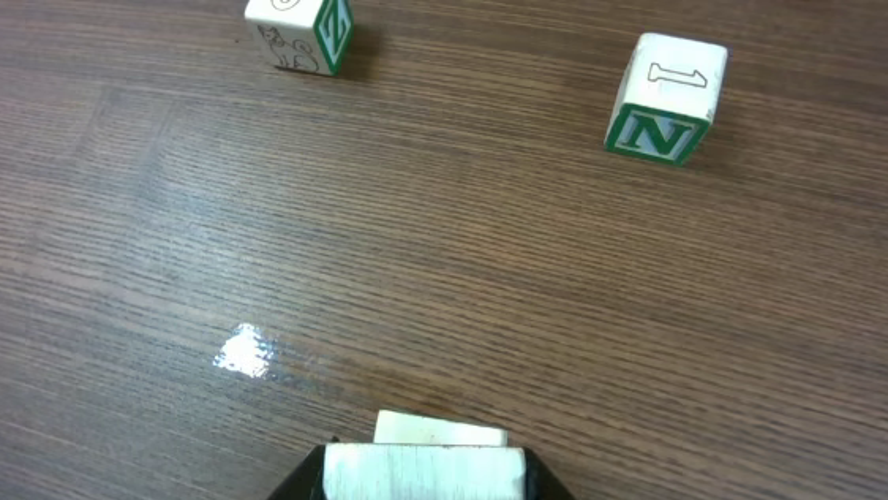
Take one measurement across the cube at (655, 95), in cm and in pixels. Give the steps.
Actual span ≈ 3.2 cm
Edge pixels: (619, 87), (715, 110)
Apparent span = sqrt((715 - 619)^2 + (110 - 87)^2) = 99 px
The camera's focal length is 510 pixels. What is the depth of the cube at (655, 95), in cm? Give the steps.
Distance = focal length * actual span / apparent span = 510 * 3.2 / 99 = 16.5 cm
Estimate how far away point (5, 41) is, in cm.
25.5
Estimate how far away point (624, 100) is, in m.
0.175
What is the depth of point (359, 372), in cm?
18.7
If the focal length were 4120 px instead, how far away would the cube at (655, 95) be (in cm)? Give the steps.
Distance = focal length * actual span / apparent span = 4120 * 3.2 / 99 = 133.2 cm
